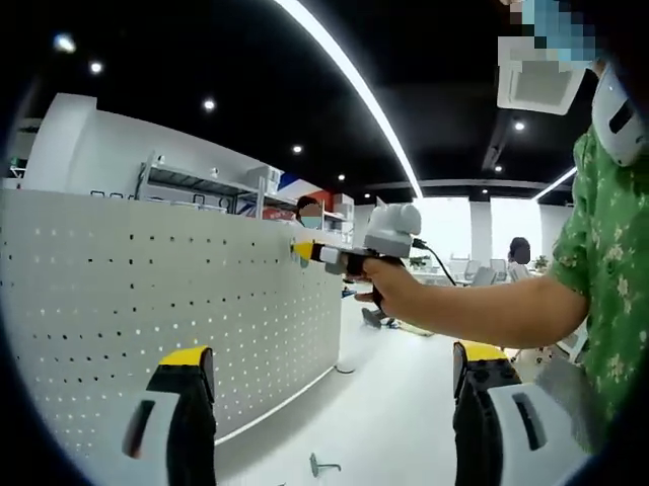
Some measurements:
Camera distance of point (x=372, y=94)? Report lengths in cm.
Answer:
163.3 centimeters
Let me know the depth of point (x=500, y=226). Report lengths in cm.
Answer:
437.8 centimeters
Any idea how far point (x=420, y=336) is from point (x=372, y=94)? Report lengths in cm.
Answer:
202.2 centimeters
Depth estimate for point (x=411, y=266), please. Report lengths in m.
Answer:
3.939 meters
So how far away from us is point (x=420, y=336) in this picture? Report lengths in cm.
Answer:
74.2 centimeters
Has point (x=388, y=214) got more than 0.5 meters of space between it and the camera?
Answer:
no
